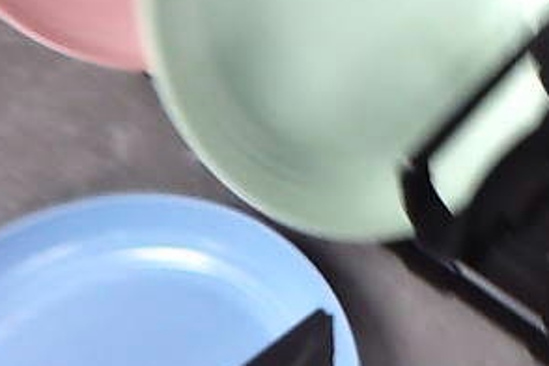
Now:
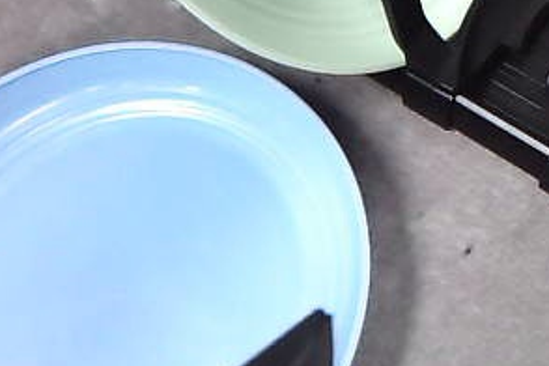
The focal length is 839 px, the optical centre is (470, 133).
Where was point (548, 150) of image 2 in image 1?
[543, 325]
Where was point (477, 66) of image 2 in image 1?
[479, 235]
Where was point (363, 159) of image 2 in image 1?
[363, 322]
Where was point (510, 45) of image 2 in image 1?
[512, 220]
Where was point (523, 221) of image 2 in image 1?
out of view
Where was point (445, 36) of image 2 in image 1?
[453, 211]
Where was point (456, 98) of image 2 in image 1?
[458, 268]
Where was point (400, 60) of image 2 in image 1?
[408, 231]
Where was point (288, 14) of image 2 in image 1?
[306, 179]
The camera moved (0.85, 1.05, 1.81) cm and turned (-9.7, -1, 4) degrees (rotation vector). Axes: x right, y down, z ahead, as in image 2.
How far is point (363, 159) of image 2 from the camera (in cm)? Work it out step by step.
Match in image 1: (363, 322)
Lens distortion: small
Corrected for the turn = (363, 322) rotated by (9.7, 1, -4) degrees = (388, 183)
Disparity in x = 388 - 363 = 25 px
Pixels from centre = 388 - 470 = -82 px
Depth = (focal length * move right - pixels from centre * move ahead) / disparity = (839 * 0.85 - (-82) * 1.81) / 25 = (713.15 - (-148.42)) / 25 = 861.57 / 25 = 34.5 cm
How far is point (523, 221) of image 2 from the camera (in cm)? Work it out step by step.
Match in image 1: out of view, so can't triangulate
Depth by eye ≈ 33.7 cm
